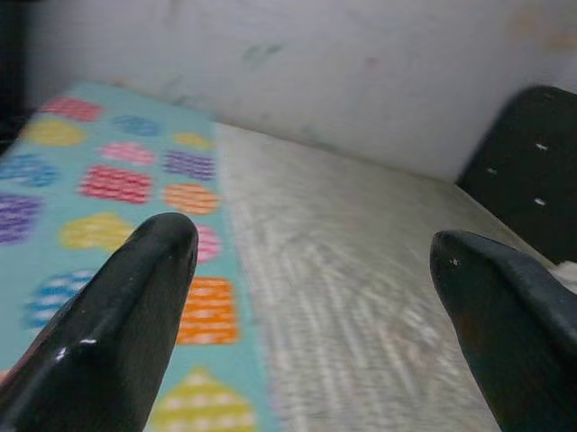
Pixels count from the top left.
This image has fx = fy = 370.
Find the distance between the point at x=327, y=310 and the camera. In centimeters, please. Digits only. 69.2
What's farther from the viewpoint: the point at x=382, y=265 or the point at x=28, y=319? point at x=382, y=265
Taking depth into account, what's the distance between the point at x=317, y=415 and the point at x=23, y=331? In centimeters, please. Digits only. 39.7
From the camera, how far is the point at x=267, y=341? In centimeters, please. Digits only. 58.2
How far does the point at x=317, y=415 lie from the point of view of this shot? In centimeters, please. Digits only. 50.5
